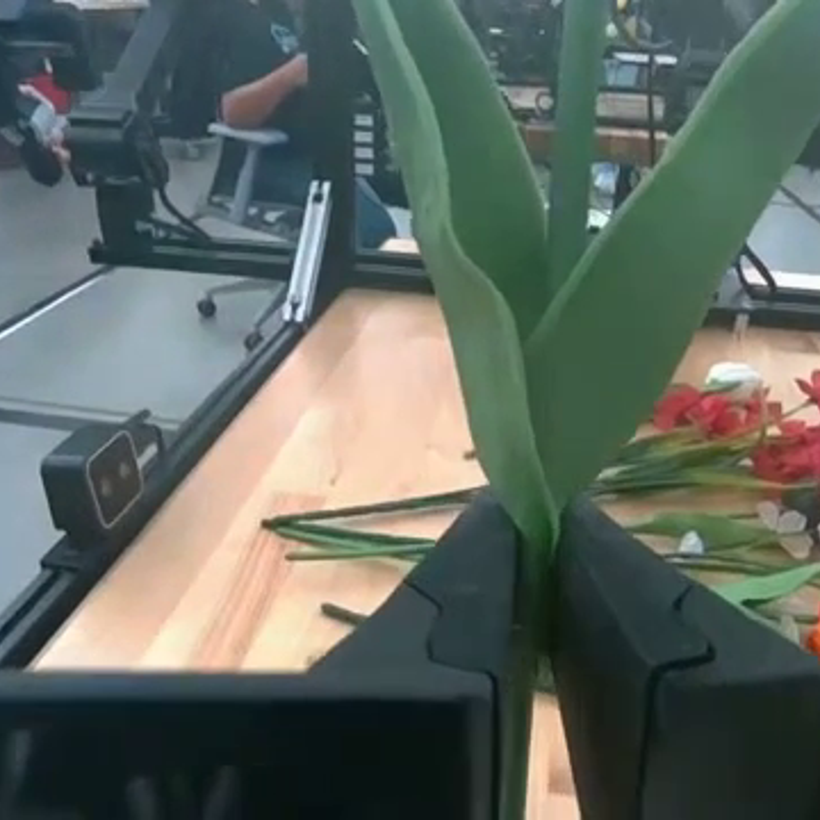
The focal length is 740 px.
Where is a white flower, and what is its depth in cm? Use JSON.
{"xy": [734, 379], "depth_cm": 56.4}
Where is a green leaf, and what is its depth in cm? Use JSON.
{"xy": [607, 342], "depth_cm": 10.4}
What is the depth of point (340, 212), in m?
0.745
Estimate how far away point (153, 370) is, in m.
2.324
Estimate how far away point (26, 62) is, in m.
0.593
